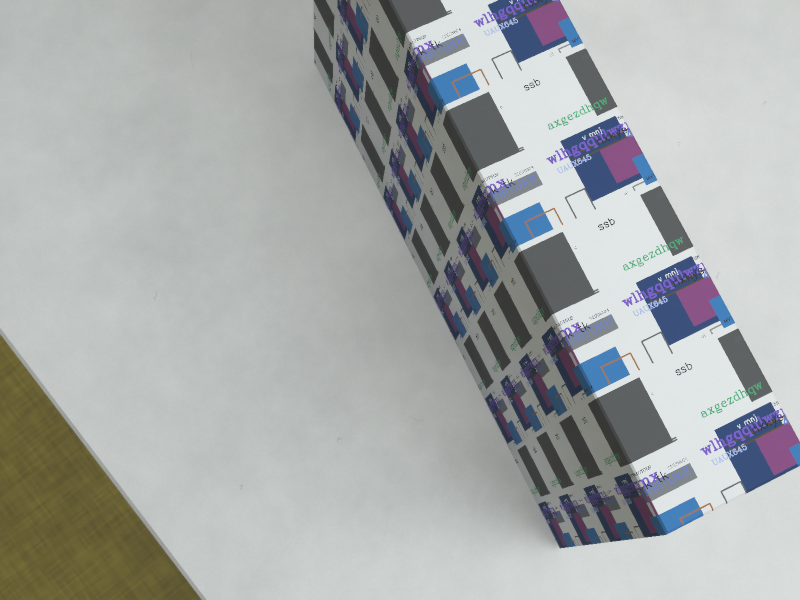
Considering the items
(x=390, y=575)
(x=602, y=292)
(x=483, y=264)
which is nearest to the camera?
(x=602, y=292)

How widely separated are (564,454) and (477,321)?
8.0cm

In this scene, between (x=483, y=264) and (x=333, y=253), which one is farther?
(x=333, y=253)

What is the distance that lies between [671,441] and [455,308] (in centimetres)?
19.3

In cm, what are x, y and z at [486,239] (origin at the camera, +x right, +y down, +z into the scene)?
(3.3, -2.3, 51.2)

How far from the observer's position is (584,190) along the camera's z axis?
479mm

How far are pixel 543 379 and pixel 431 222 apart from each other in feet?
0.351

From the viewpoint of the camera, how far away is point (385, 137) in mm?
612

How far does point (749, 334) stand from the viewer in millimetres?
689

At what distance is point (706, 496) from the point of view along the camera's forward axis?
0.458 metres

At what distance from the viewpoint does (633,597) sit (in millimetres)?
658

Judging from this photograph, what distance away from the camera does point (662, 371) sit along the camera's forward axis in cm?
46.7

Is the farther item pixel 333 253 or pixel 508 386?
pixel 333 253

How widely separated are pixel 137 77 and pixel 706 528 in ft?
1.230

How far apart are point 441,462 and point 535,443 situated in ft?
0.262

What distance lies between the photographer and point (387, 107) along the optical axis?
57.7 centimetres

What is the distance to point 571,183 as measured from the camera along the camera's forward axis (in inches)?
18.85

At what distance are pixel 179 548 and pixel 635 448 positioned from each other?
27.7 centimetres

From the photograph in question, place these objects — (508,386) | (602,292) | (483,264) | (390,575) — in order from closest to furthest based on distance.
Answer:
(602,292), (483,264), (508,386), (390,575)

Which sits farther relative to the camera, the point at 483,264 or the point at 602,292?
the point at 483,264

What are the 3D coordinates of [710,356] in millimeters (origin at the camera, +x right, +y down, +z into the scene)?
(110, 20, 469)

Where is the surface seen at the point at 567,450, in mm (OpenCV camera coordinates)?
(69, 62, 543)

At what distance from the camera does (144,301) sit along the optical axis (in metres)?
0.674
